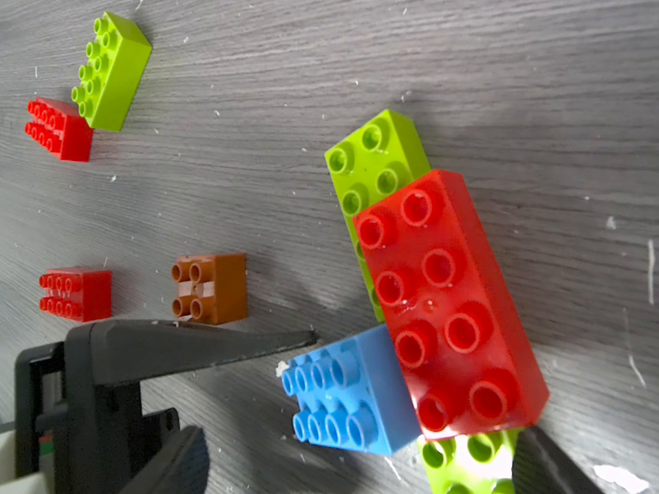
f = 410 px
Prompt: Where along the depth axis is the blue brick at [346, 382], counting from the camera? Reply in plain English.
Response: As far as I can tell, the blue brick at [346, 382] is 12.1 cm from the camera.

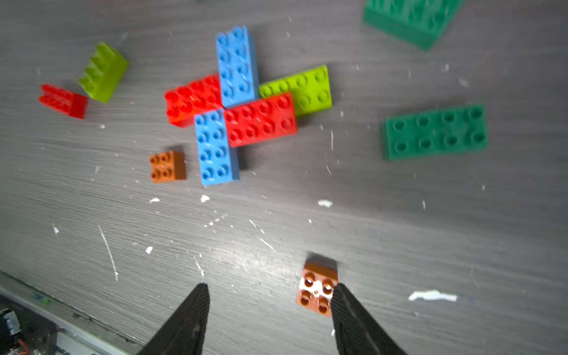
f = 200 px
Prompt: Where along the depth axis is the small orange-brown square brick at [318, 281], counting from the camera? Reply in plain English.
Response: As far as I can tell, the small orange-brown square brick at [318, 281] is 17.7 cm from the camera.

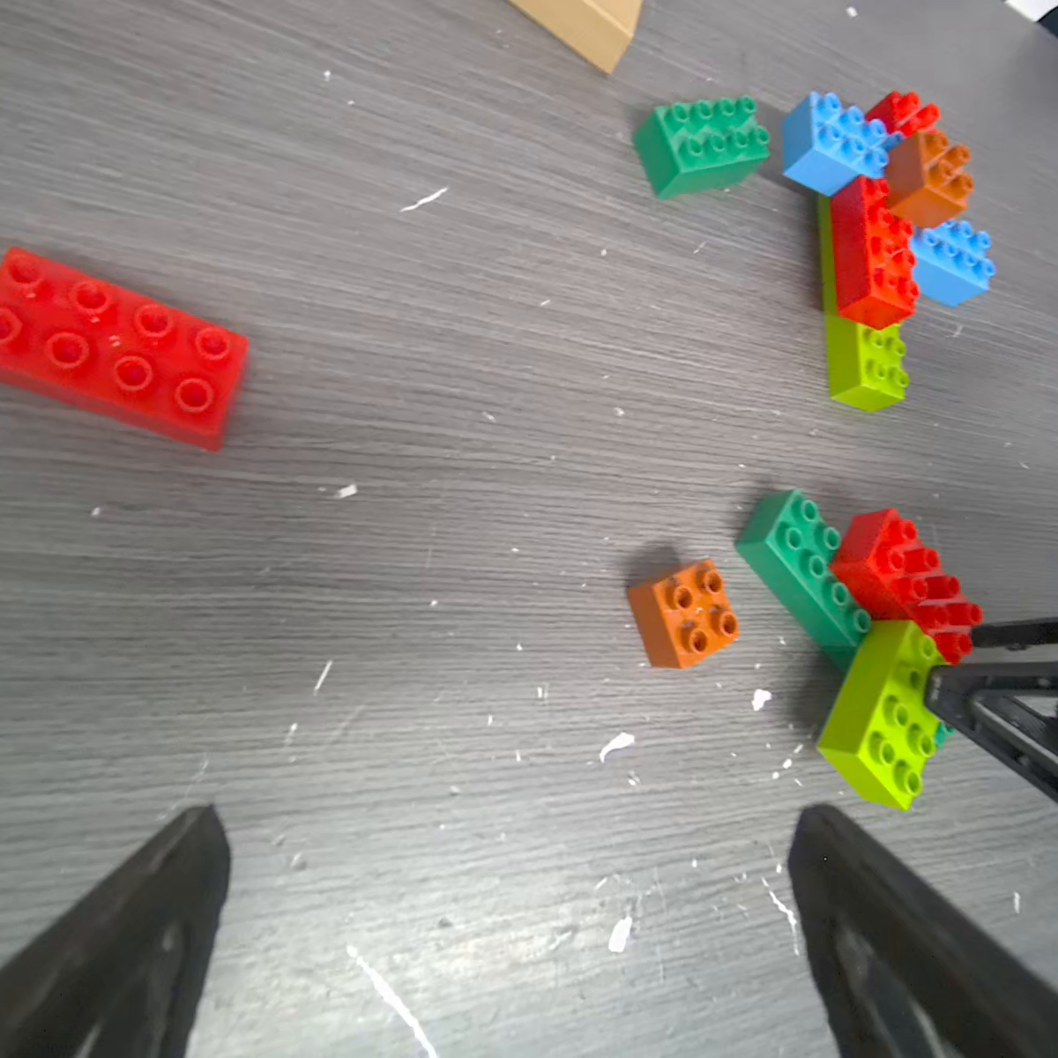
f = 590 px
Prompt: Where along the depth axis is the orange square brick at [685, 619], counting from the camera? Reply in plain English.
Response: As far as I can tell, the orange square brick at [685, 619] is 22.7 cm from the camera.

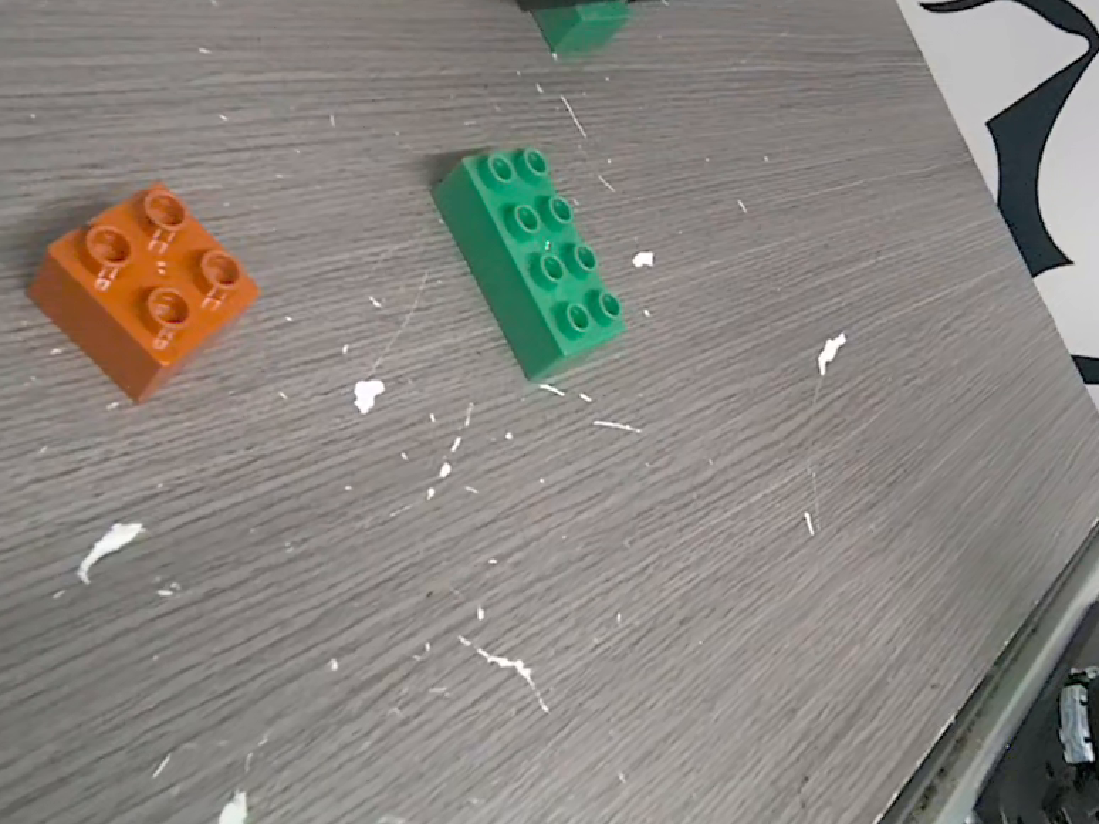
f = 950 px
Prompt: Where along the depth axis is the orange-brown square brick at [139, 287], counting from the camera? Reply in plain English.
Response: As far as I can tell, the orange-brown square brick at [139, 287] is 20.5 cm from the camera.

